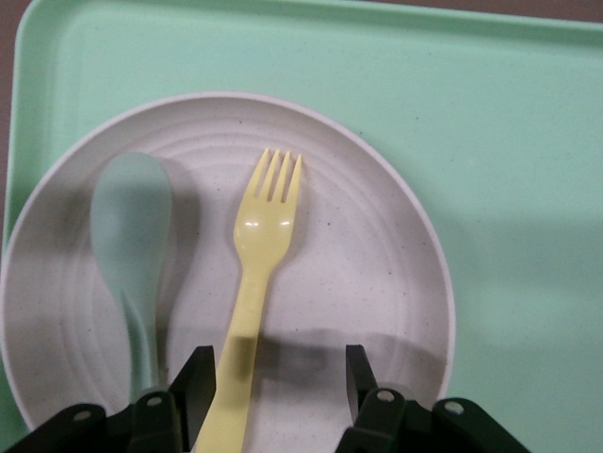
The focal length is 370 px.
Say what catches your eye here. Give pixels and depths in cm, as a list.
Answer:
- fork [253,293]: 16.7 cm
- grey-green spoon [132,244]: 15.1 cm

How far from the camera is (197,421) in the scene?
13.0 centimetres

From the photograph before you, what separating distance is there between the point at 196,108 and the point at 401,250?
108 millimetres

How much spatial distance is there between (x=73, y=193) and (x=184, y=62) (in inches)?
3.13

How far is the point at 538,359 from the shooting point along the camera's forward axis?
17.4 cm

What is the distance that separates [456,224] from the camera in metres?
0.172

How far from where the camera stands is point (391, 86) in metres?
0.170

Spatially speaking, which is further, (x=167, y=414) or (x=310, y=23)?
(x=310, y=23)

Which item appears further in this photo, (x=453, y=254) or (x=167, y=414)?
(x=453, y=254)

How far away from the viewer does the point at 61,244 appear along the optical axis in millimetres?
164

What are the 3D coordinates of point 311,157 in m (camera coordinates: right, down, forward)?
(0.003, -0.032, 0.163)

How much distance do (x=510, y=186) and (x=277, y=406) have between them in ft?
0.498

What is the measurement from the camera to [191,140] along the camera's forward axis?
0.541 ft

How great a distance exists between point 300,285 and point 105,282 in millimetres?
86

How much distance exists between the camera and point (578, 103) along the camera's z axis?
0.166 m

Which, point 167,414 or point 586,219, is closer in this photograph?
point 167,414

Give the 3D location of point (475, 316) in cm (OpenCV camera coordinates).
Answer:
(8.3, 4.3, 17.5)

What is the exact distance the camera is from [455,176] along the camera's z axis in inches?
6.73
